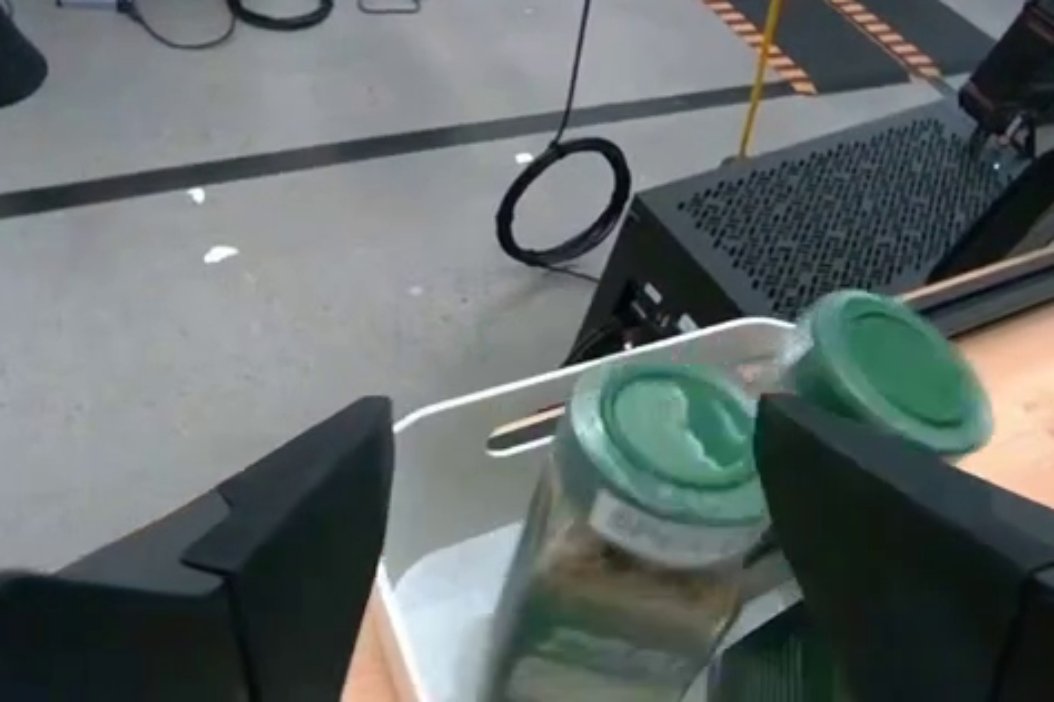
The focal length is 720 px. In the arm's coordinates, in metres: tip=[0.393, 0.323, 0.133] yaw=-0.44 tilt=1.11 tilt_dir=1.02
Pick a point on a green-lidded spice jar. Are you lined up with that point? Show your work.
Green-lidded spice jar: pixel (619, 603)
Spot straight below the gripper: (446, 678)
Error right in the image: about 0.024 m
Error up in the image: about -0.005 m, ignoring height (the point only appears above the landing spot because of the viewpoint)
Image right, in the arm's axes = (cos(yaw), sin(yaw)) = (cos(-0.44), sin(-0.44)) = (0.905, -0.426)
Image up, in the arm's axes = (-sin(yaw), cos(yaw)) = (0.426, 0.905)
Move = error right * image right + error up * image up = 0.024 * (0.905, -0.426) + (-0.005) * (0.426, 0.905) = (0.020, -0.015) m
Goal = tip + move = (0.393, 0.323) + (0.020, -0.015) = (0.413, 0.308) m
Length of the move = sqrt(0.020^2 + (-0.015)^2) = 0.025 m
Lined up (within 0.02 m)? 0.025 >= 0.02, so no
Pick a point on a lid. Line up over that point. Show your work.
Lid: pixel (897, 372)
Spot straight below the gripper: (446, 678)
Error right in the image: about 0.077 m
Error up in the image: about 0.033 m
Image right, in the arm's axes = (cos(yaw), sin(yaw)) = (cos(-0.44), sin(-0.44)) = (0.905, -0.426)
Image up, in the arm's axes = (-sin(yaw), cos(yaw)) = (0.426, 0.905)
Move = error right * image right + error up * image up = 0.077 * (0.905, -0.426) + 0.033 * (0.426, 0.905) = (0.084, -0.003) m
Goal = tip + move = (0.393, 0.323) + (0.084, -0.003) = (0.477, 0.320) m
Length of the move = sqrt(0.084^2 + (-0.003)^2) = 0.084 m
Lined up to begin with (within 0.02 m)? 0.084 >= 0.02, so no
